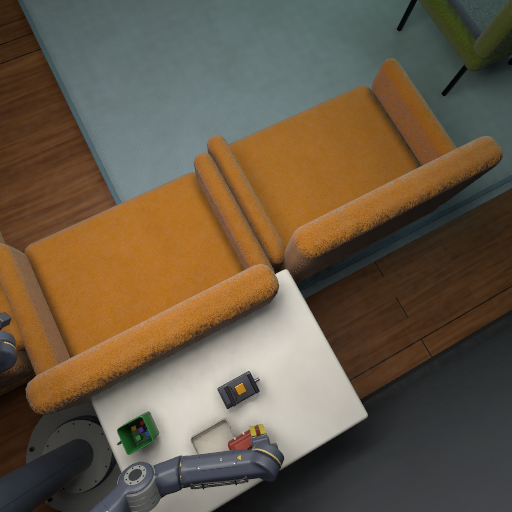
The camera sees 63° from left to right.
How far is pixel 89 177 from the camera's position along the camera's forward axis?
7.934 ft

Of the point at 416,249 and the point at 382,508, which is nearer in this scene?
the point at 382,508

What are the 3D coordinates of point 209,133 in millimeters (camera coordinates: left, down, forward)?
(278, -734, 2518)

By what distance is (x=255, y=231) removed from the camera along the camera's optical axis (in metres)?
1.748

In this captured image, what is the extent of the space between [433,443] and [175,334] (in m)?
0.924

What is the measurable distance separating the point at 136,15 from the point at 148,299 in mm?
1943

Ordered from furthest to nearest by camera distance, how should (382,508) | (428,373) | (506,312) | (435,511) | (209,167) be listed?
(506,312) → (428,373) → (209,167) → (382,508) → (435,511)

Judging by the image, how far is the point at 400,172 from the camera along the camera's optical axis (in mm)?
2061

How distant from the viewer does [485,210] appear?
8.282 feet

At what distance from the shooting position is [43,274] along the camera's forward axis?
72.27 inches

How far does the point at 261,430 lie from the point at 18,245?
5.728ft

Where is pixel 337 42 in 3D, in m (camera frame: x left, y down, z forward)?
(-0.529, -1.386, 2.730)

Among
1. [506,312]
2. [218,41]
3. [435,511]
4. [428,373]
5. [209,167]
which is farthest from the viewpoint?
[218,41]

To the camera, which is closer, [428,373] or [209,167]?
[209,167]

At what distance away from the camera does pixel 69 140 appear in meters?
2.465

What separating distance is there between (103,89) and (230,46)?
837 mm

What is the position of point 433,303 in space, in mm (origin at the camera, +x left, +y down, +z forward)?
(-1000, 267, 2367)

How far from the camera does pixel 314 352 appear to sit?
1.552 metres

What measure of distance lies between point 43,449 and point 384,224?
1.890 metres

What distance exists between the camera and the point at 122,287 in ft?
6.048

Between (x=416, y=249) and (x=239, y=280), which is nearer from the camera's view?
(x=239, y=280)

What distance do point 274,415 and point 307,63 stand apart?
7.102 feet

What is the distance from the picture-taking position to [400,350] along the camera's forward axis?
90.28 inches
